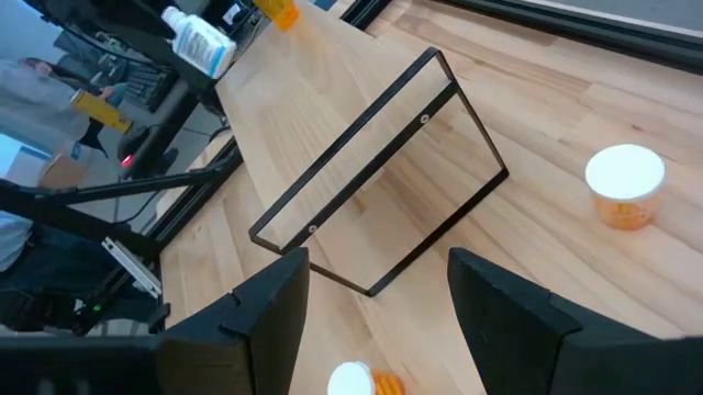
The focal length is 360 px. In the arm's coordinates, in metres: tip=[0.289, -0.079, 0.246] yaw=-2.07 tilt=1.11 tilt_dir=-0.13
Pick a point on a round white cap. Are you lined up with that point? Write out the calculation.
Round white cap: pixel (626, 169)
Where the gripper would land if lowered straight down: (555, 379)
Offset right in the image: about 0.097 m
Offset up in the image: about 0.118 m
Image right, in the arm's axes = (cos(yaw), sin(yaw)) = (cos(-2.07), sin(-2.07)) = (-0.479, -0.878)
Image up, in the arm's axes = (-sin(yaw), cos(yaw)) = (0.878, -0.479)
Move = offset right * image right + offset up * image up = 0.097 * (-0.479, -0.878) + 0.118 * (0.878, -0.479) = (0.057, -0.142) m
Target = tip + move = (0.289, -0.079) + (0.057, -0.142) = (0.346, -0.221) m
Distance to move = sqrt(0.057^2 + (-0.142)^2) = 0.153 m
Lined up (within 0.02 m)? 0.153 >= 0.02, so no
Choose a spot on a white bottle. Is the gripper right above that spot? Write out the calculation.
White bottle: pixel (201, 44)
Where the gripper would land if lowered straight down: (555, 379)
Offset right in the image: about -0.241 m
Offset up in the image: about 0.364 m
Image right, in the arm's axes = (cos(yaw), sin(yaw)) = (cos(-2.07), sin(-2.07)) = (-0.479, -0.878)
Image up, in the arm's axes = (-sin(yaw), cos(yaw)) = (0.878, -0.479)
Move = offset right * image right + offset up * image up = -0.241 * (-0.479, -0.878) + 0.364 * (0.878, -0.479) = (0.435, 0.037) m
Target = tip + move = (0.289, -0.079) + (0.435, 0.037) = (0.724, -0.042) m
Distance to move = sqrt(0.435^2 + 0.037^2) = 0.437 m
Lined up (within 0.02 m)? 0.437 >= 0.02, so no
